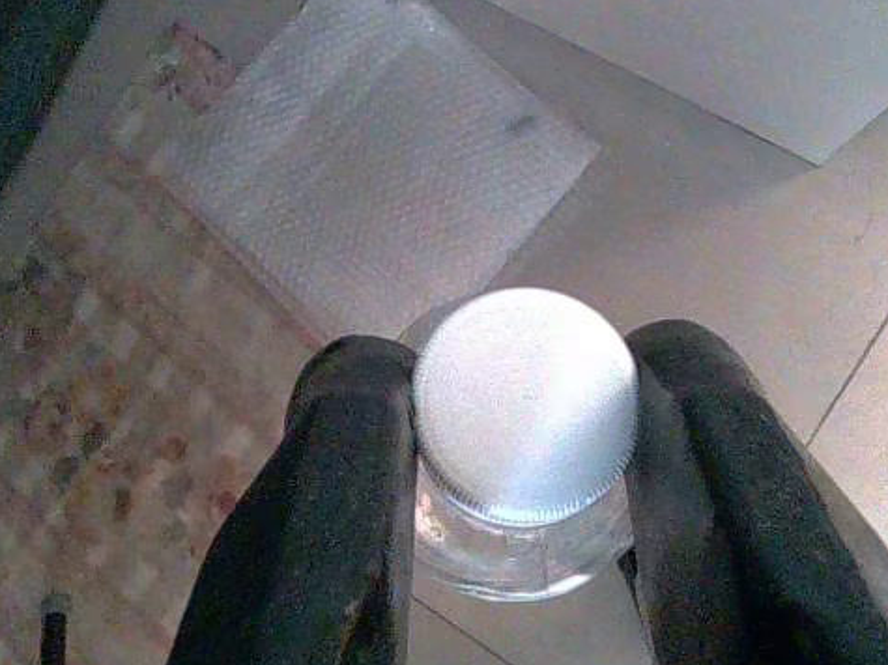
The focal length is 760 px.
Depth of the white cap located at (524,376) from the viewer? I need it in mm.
Seen from the camera, the white cap located at (524,376) lies at a depth of 88 mm.
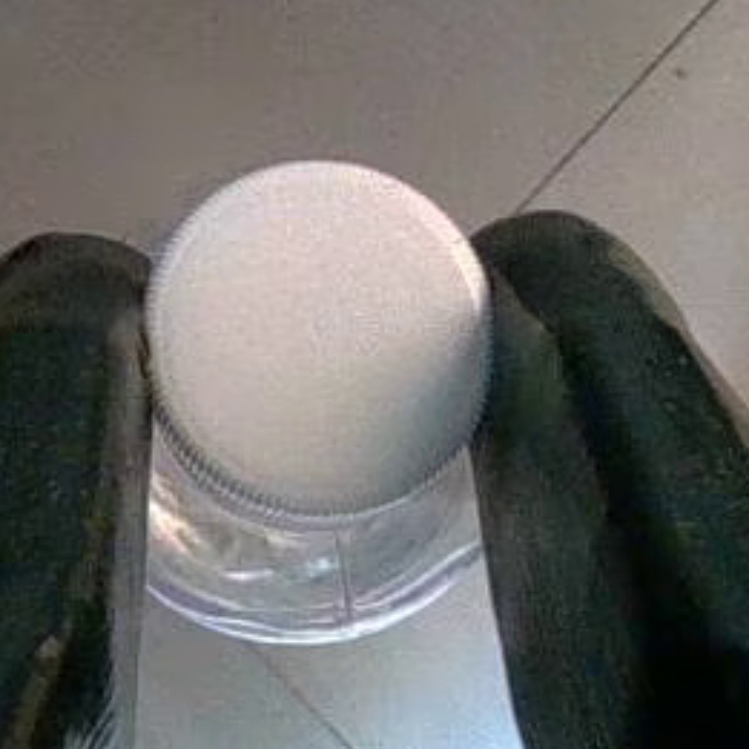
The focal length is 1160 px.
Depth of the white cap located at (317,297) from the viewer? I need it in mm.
Seen from the camera, the white cap located at (317,297) lies at a depth of 88 mm.
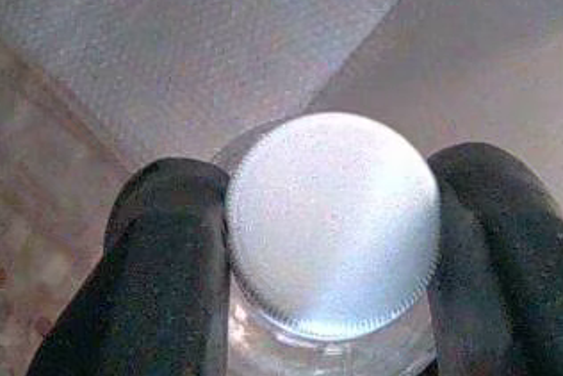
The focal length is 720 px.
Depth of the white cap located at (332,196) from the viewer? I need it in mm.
Seen from the camera, the white cap located at (332,196) lies at a depth of 89 mm.
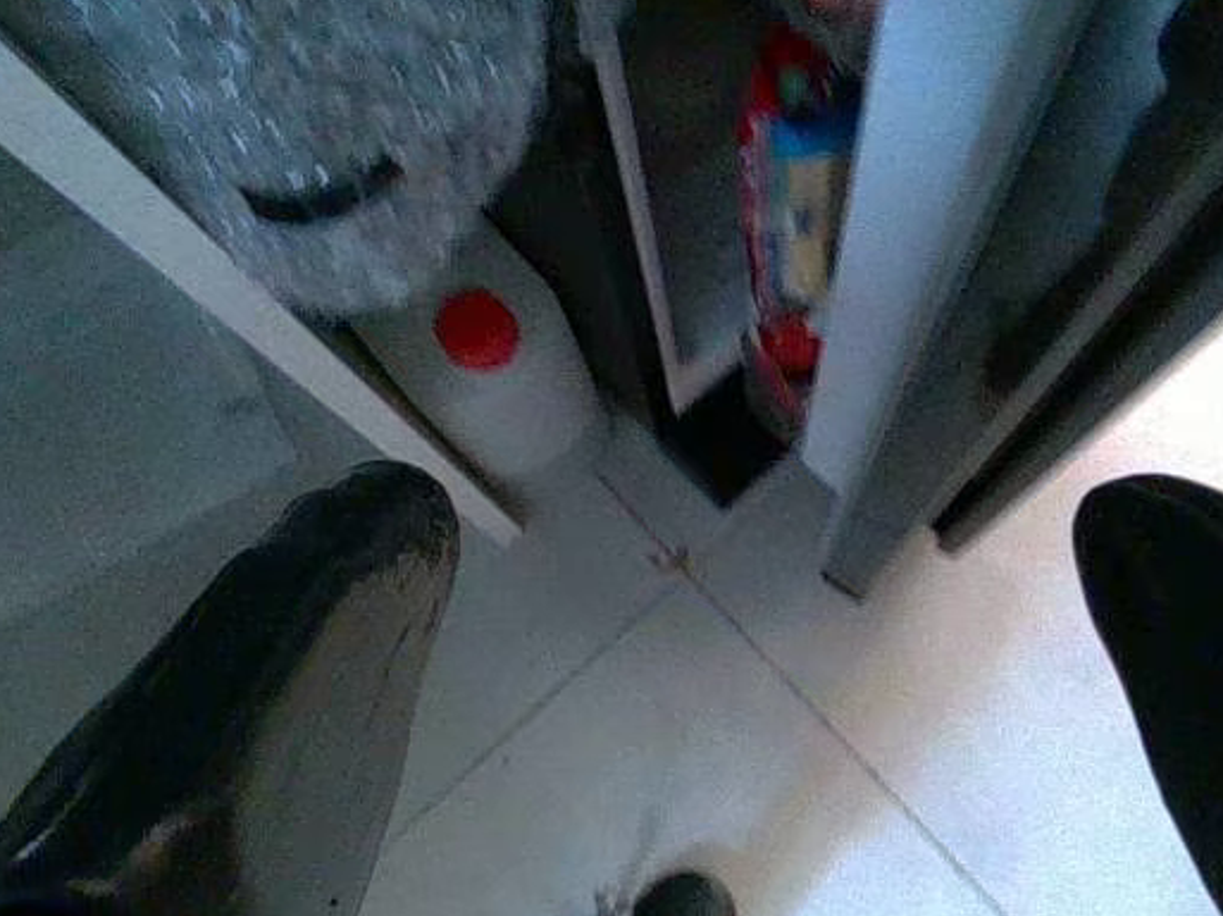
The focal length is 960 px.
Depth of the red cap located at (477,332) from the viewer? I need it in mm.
Seen from the camera, the red cap located at (477,332) lies at a depth of 546 mm.
